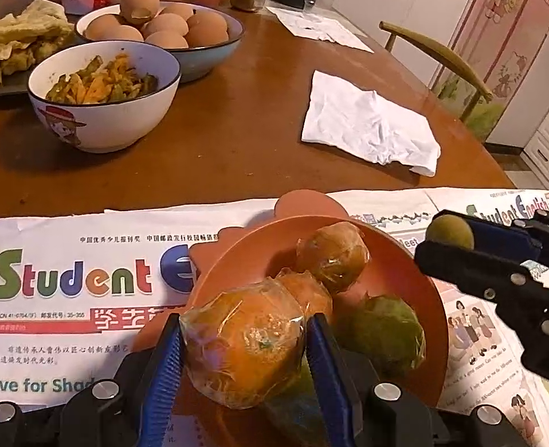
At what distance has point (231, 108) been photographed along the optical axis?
32.1 cm

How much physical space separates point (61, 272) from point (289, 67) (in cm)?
37.1

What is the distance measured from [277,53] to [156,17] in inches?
7.30

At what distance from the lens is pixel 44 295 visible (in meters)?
0.15

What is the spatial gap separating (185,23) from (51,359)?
1.138 ft

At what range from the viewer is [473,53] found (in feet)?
4.86

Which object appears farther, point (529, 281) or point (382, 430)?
point (529, 281)

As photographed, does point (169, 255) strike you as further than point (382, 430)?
Yes

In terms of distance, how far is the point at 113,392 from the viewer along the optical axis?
0.07 metres

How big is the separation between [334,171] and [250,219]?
4.01 inches

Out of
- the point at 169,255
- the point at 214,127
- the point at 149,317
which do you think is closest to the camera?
the point at 149,317

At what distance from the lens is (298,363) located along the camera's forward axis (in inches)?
4.52

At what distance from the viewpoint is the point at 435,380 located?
16.0 cm

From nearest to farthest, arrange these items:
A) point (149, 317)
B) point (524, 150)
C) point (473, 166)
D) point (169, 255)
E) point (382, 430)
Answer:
point (382, 430)
point (149, 317)
point (169, 255)
point (473, 166)
point (524, 150)

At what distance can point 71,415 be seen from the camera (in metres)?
0.06

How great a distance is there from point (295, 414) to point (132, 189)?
175mm

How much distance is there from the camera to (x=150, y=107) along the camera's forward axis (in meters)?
0.21

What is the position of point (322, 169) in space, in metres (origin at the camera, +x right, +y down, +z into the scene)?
(0.041, -0.045, 0.292)

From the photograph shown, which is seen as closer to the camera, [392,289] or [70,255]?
[70,255]

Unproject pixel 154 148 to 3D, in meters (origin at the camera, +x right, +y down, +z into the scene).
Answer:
(-0.091, -0.058, 0.257)

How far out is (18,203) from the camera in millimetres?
191

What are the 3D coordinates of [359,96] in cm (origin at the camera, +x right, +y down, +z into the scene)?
(10.7, -15.7, 41.2)

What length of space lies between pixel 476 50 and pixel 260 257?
1914 millimetres
